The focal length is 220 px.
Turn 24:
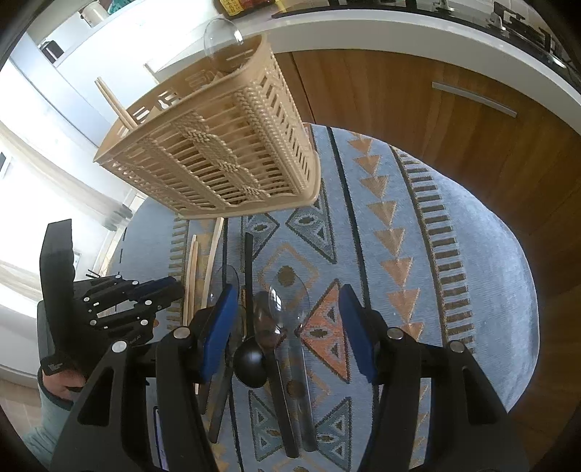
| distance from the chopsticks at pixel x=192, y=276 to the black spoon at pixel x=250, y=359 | 13 cm |
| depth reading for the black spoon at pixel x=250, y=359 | 15 cm |
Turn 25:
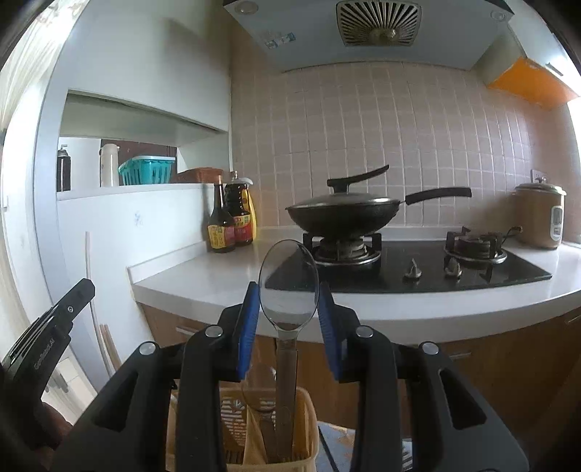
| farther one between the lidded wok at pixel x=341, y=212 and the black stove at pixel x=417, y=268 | the lidded wok |
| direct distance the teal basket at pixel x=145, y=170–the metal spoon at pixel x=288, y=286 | 72 cm |
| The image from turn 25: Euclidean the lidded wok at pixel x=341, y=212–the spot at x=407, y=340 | 30 cm |
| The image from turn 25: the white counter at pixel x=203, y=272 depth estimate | 55 cm |
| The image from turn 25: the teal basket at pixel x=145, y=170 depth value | 61 cm |
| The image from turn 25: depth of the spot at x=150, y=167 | 62 cm |
